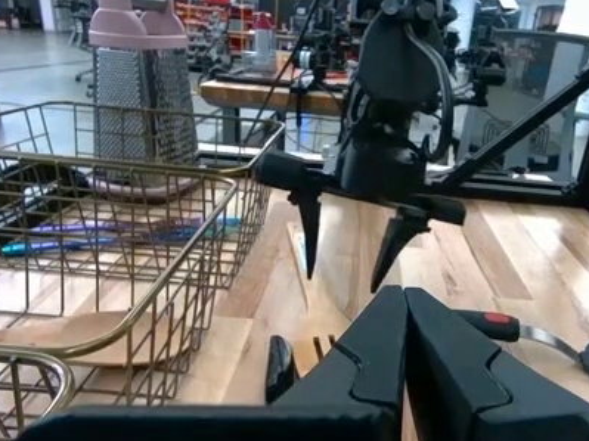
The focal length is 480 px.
Say whether the arm needs to shift left or right to align with the handle @ column 495, row 325.
right
Measure how far the handle @ column 495, row 325 sits above or below the gripper's centerline in the wrist view. In cm, please.
down: 14.9 cm
I need the approach-axis distance from the fingertips to the handle @ column 495, row 325. In cm, please.
24.9 cm
